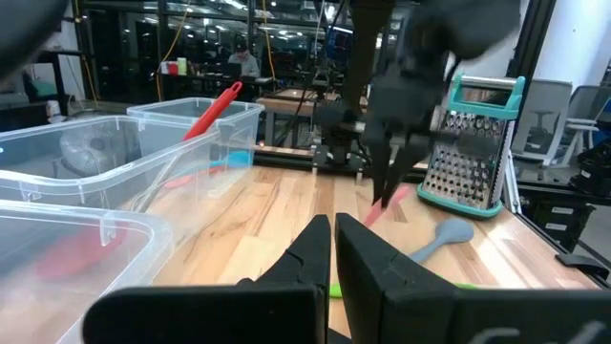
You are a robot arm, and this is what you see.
Find the depth of pixel (196, 212). Answer in a sentence.
The camera is separated from pixel (196, 212) by 48.1 cm.
Distance between pixel (196, 212) and pixel (111, 236) please
Tell me briefly.
Straight-line distance, pixel (196, 212) to pixel (111, 236): 29.0 cm.
Which sits closer to the camera, pixel (29, 151) or pixel (528, 254), in this frame? Answer in a sentence.
Depth-wise, of pixel (29, 151) and pixel (528, 254), the nearer is pixel (29, 151).
